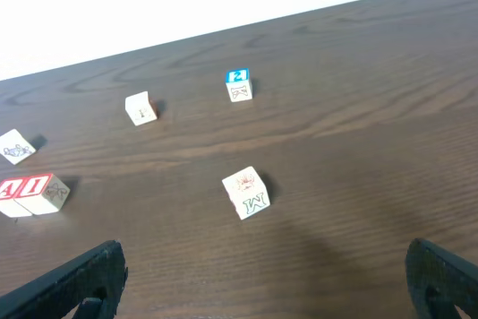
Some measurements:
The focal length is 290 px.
Query: If x increases rightward in the image, is the image x of the white cube seen at (42, 194) minus the image x of the white block seen at (140, 108) positive or negative?
Result: negative
Query: Which half of the frame is the worse place to drop a tool that must not touch the white cube seen at (42, 194), right or left?
Result: left
Query: To centre the white block seen at (140, 108) in view, should the wrist camera pan left or right?
Result: left
